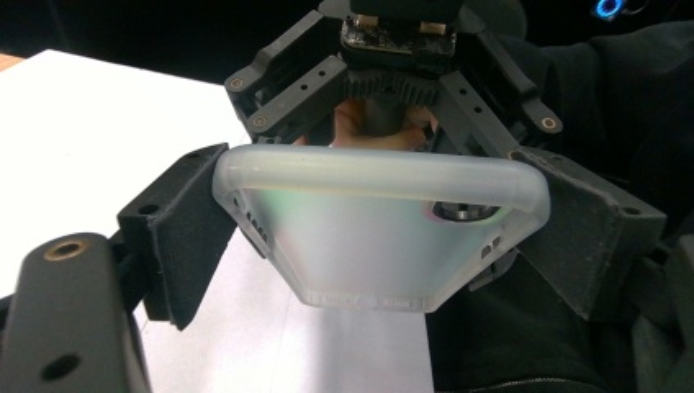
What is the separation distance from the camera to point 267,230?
0.336 ft

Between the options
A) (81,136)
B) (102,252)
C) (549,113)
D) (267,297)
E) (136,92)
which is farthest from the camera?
(136,92)

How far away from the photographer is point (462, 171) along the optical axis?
0.077 metres

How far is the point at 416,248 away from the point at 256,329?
188 mm

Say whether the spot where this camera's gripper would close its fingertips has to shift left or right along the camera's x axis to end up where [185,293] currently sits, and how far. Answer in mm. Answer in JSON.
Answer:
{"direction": "left", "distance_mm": 41}

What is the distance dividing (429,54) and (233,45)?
3.157 ft

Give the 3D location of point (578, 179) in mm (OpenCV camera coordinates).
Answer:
(52, -4, 80)

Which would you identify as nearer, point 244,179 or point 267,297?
point 244,179

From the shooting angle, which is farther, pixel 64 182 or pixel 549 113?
pixel 64 182

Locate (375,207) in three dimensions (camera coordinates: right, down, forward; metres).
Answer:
(0.007, 0.003, 0.090)

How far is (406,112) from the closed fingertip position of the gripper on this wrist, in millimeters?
110

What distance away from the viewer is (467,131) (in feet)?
0.472

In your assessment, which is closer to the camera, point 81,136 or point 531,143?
point 531,143

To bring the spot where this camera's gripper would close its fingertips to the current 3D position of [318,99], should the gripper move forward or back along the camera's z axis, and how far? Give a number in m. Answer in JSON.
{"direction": "forward", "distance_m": 0.041}

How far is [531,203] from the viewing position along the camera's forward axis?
79mm

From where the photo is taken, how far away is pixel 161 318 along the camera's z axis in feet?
0.263

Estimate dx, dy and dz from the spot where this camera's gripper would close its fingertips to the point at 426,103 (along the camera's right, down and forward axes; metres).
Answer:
(0.031, -0.037, 0.051)

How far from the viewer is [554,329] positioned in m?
0.294

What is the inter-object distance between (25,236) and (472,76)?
0.334m

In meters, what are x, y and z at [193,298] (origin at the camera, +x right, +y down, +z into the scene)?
(-0.037, 0.024, 0.084)

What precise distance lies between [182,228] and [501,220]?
7.7 cm

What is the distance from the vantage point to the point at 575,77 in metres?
0.335

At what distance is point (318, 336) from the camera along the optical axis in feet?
0.847

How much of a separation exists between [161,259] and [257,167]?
27 millimetres

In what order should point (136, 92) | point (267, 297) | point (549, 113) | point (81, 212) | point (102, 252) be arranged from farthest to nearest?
point (136, 92)
point (81, 212)
point (267, 297)
point (549, 113)
point (102, 252)

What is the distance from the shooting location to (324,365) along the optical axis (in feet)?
0.799

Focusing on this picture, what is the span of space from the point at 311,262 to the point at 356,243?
2.5 centimetres
